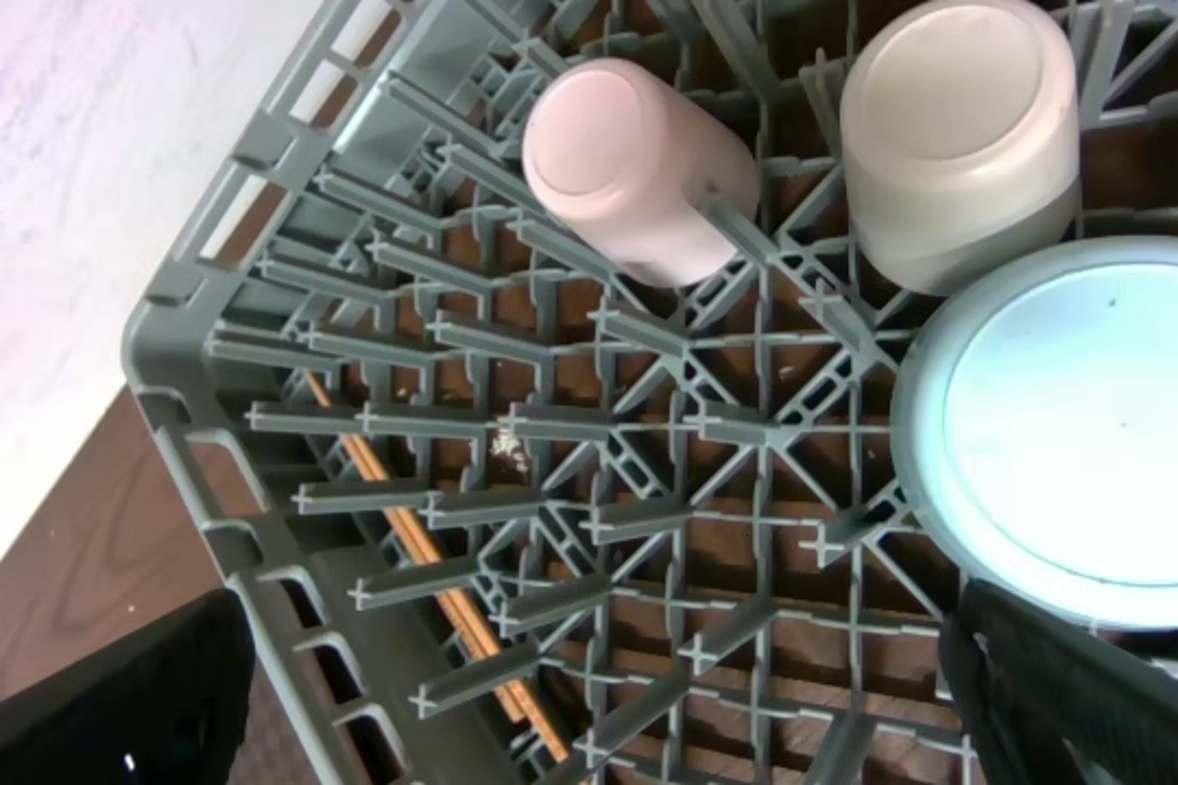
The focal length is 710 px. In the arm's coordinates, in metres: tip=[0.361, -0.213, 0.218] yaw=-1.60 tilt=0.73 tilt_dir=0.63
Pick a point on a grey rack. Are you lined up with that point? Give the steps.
Grey rack: pixel (323, 251)
Going straight down, the gripper lands at: (838, 542)
Gap right in the picture ≈ -0.289 m
Gap up in the picture ≈ 0.156 m
Picture right, in the arm's axes = (cos(yaw), sin(yaw)) = (cos(-1.60), sin(-1.60)) = (-0.029, -1.000)
Picture up, in the arm's axes = (-sin(yaw), cos(yaw)) = (1.000, -0.029)
Move = gap right * picture right + gap up * picture up = -0.289 * (-0.029, -1.000) + 0.156 * (1.000, -0.029) = (0.164, 0.284) m
New position = tip + move = (0.361, -0.213) + (0.164, 0.284) = (0.525, 0.071) m
Distance to move = sqrt(0.164^2 + 0.284^2) = 0.328 m
Lined up (within 0.02 m)? 0.328 >= 0.02, so no
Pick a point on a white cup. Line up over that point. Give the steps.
White cup: pixel (958, 101)
Going straight down, the gripper lands at: (838, 542)
Gap right in the picture ≈ 0.048 m
Gap up in the picture ≈ 0.124 m
Picture right, in the arm's axes = (cos(yaw), sin(yaw)) = (cos(-1.60), sin(-1.60)) = (-0.029, -1.000)
Picture up, in the arm's axes = (-sin(yaw), cos(yaw)) = (1.000, -0.029)
Move = gap right * picture right + gap up * picture up = 0.048 * (-0.029, -1.000) + 0.124 * (1.000, -0.029) = (0.123, -0.052) m
New position = tip + move = (0.361, -0.213) + (0.123, -0.052) = (0.484, -0.265) m
Distance to move = sqrt(0.123^2 + (-0.052)^2) = 0.134 m
Lined up before moving (within 0.02 m)? 0.134 >= 0.02, so no
